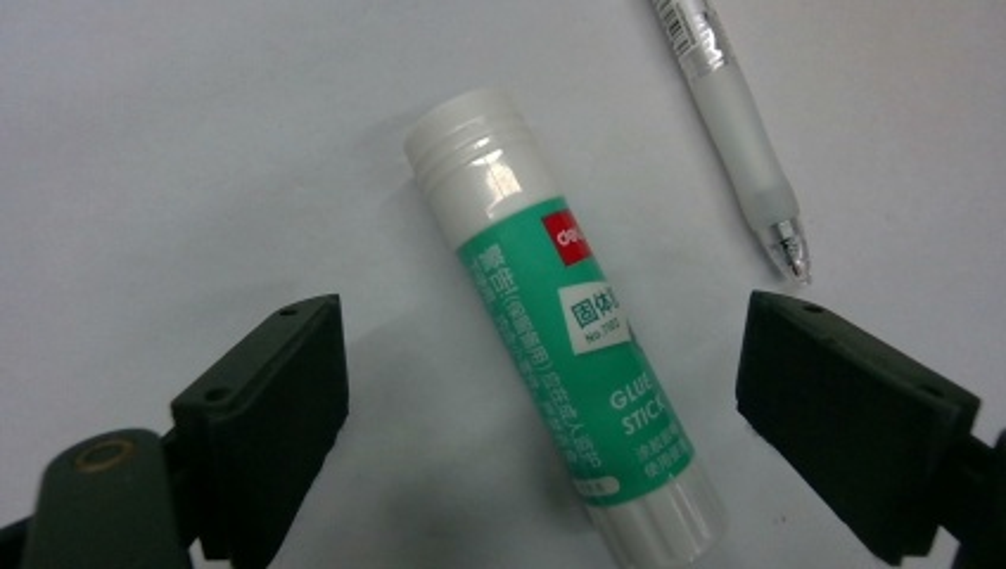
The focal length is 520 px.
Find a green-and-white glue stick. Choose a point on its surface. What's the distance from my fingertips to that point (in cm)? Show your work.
Where the fingertips would meet: pixel (549, 314), depth ≈ 11.2 cm
Green-and-white glue stick: pixel (558, 325), depth ≈ 9.3 cm
Forward = object depth - fingertip depth = 9.3 - 11.2 = -1.9 cm
Right of the fingertips ≈ 0.0 cm
Down from the fingertips ≈ 0.1 cm
Total distance = √(forward² + right² + down²) = √((-1.9)² + 0.0² + 0.1²) = 1.9 cm
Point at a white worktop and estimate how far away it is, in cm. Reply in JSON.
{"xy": [179, 152], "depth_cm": 11.5}
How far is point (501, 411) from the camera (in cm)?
11.4
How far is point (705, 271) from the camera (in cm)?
12.2
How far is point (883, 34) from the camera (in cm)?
13.4
